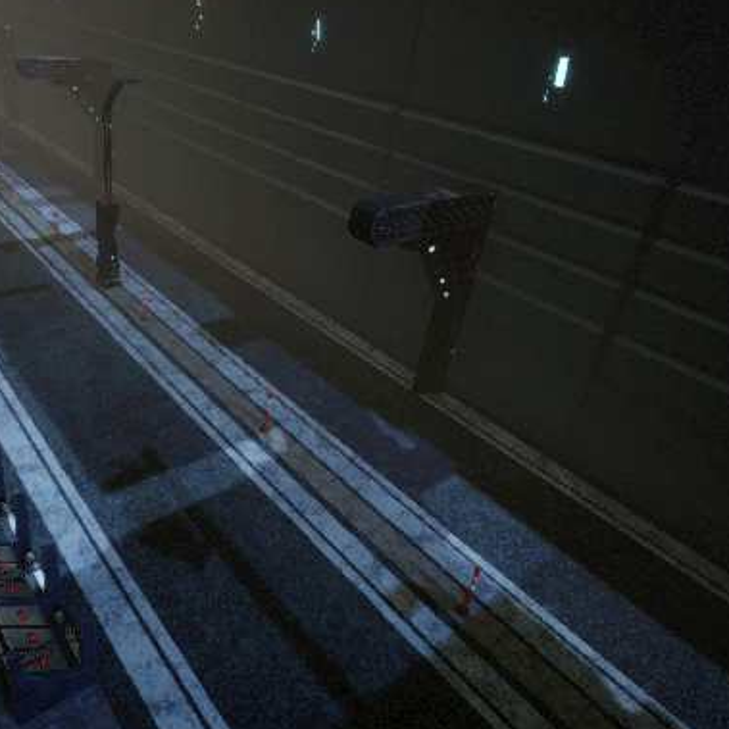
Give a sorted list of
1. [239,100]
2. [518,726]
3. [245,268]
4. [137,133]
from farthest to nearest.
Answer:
[137,133]
[245,268]
[239,100]
[518,726]

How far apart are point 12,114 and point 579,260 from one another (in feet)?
106

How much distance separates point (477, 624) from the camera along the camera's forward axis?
9.91 meters

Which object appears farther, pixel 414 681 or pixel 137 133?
pixel 137 133

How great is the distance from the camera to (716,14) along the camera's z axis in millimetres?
9677

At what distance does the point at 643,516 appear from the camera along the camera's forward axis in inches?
509

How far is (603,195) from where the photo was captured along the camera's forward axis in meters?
11.5

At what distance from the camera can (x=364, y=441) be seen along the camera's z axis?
13.1 m

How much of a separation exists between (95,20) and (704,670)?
1084 inches

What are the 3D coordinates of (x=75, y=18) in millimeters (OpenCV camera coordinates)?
(-12496, -15098, 24072)

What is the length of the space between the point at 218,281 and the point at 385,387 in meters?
6.65

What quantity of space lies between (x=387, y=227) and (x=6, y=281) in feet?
37.9

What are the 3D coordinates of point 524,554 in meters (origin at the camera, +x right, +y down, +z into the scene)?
(2.61, 3.19, 11.37)

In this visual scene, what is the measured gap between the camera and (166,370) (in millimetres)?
13807

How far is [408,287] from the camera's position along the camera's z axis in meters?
15.4

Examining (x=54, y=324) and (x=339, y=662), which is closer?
(x=339, y=662)

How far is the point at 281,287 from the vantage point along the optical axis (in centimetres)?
1871

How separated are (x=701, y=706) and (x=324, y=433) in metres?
7.09

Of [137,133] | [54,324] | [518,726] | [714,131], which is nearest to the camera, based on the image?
[518,726]

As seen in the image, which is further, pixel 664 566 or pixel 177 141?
pixel 177 141

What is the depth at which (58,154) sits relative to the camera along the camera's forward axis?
27.0m

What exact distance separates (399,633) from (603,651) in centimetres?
302

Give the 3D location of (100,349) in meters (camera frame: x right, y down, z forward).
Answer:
(-6.34, -0.37, 14.00)
